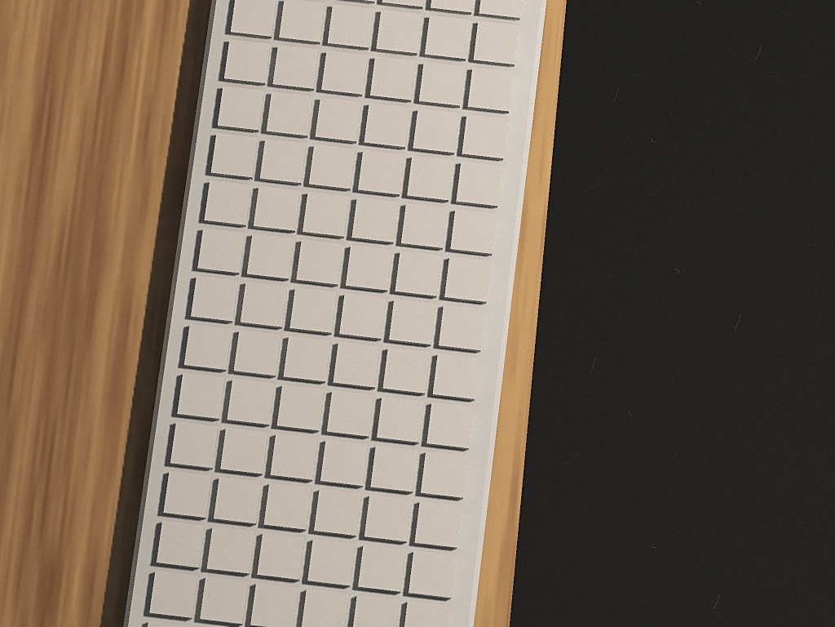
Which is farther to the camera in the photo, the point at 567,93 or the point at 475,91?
the point at 567,93

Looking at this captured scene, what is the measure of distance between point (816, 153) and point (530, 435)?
268 millimetres

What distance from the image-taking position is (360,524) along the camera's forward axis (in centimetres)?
119.7

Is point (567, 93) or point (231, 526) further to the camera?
point (567, 93)

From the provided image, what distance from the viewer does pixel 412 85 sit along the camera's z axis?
123.2 cm

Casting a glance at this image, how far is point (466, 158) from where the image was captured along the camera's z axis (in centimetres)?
122.9

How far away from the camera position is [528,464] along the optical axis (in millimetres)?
2053

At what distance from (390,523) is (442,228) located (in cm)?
11.6

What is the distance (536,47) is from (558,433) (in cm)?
84.0

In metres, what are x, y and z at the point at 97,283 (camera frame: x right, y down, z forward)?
(-0.124, -0.012, 1.233)

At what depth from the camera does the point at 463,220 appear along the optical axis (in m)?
1.22

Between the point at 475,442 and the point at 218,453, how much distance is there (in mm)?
97

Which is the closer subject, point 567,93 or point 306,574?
point 306,574

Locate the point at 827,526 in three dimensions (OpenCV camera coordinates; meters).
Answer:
(0.263, 0.136, 2.044)

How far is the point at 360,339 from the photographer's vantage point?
1213 mm

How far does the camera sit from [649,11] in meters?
2.12

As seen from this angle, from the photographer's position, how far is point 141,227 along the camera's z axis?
123.8 centimetres

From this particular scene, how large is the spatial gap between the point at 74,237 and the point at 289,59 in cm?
10.8

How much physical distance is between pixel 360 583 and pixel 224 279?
128mm

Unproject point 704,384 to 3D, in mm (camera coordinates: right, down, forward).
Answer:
(186, 46, 2065)

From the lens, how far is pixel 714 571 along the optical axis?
6.685ft
